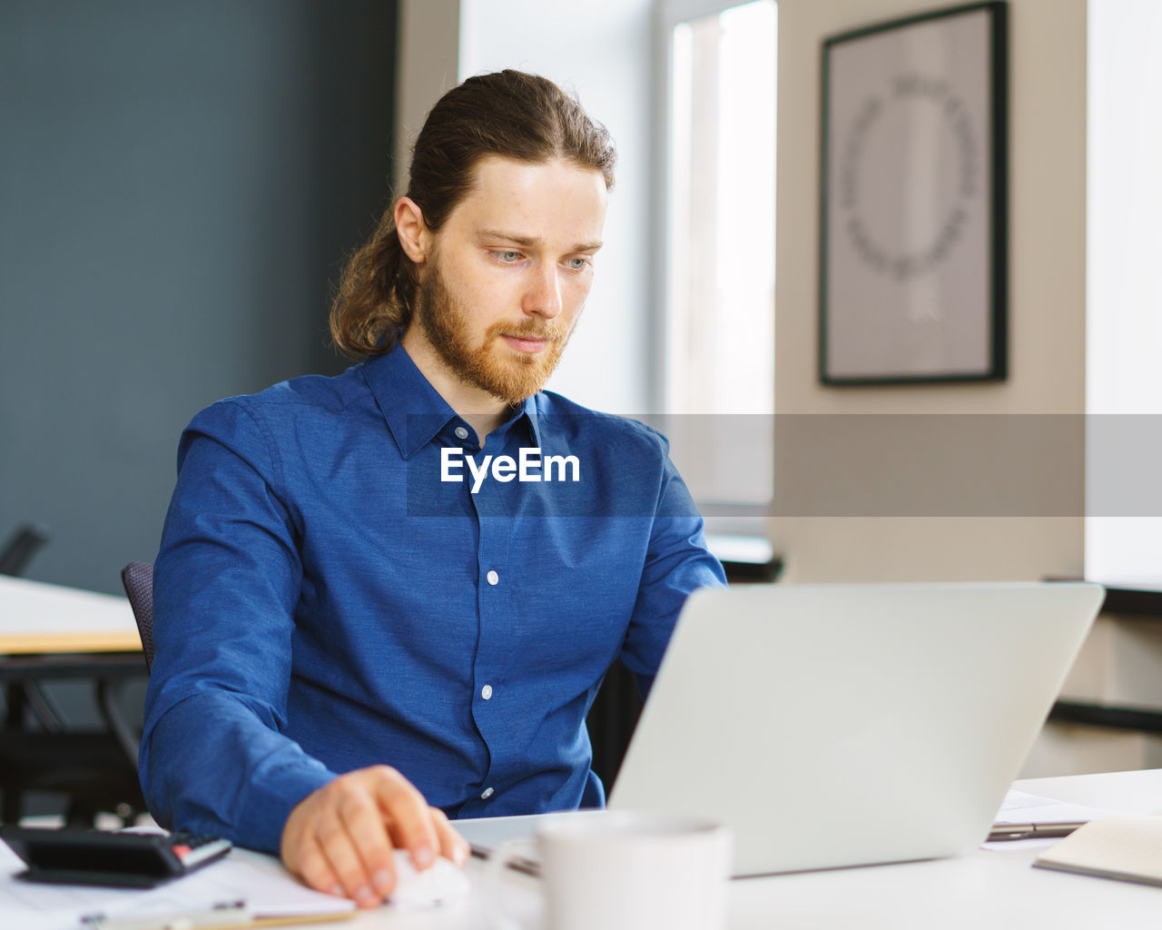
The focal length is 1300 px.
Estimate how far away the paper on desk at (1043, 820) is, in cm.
107.7
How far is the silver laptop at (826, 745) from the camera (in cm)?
79.0
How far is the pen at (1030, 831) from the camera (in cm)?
100.5
